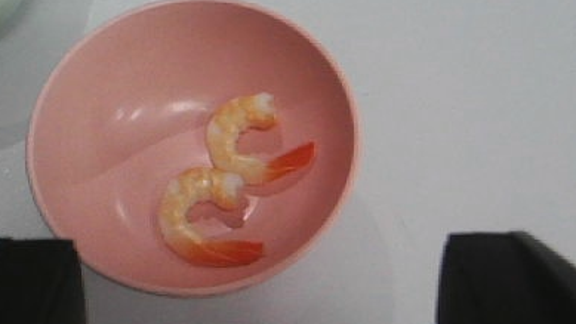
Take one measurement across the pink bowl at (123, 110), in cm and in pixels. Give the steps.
Actual size ≈ 13.3 cm
Opposite edges: (27, 147), (356, 147)
Apparent size = 356 − 27 = 329 px
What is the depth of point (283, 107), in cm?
34.1
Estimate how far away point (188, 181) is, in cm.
33.6
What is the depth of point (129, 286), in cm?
26.6
